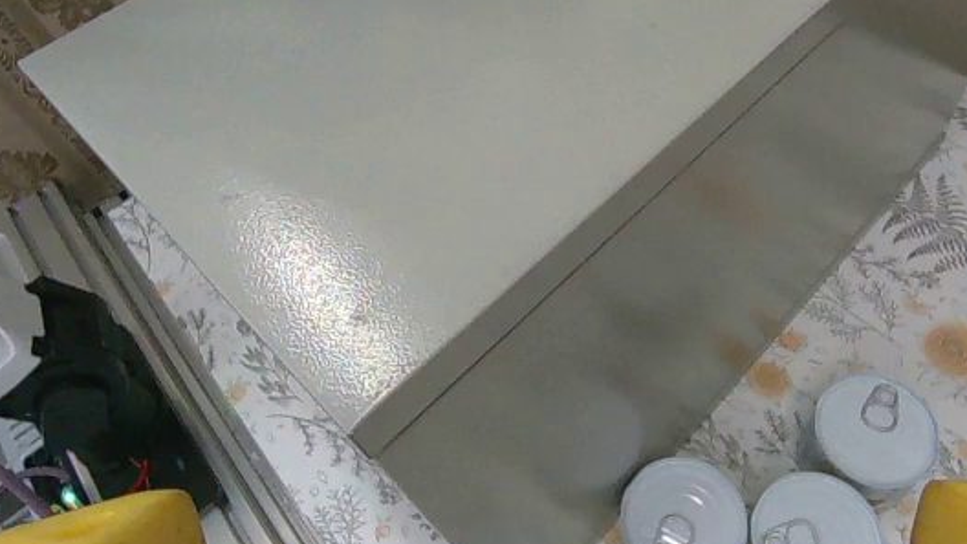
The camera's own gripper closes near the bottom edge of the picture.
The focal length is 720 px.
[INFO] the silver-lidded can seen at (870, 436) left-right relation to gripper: right
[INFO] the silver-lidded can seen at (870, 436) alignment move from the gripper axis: 20 cm to the right / 22 cm down
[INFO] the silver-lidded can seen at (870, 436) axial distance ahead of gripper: 28 cm
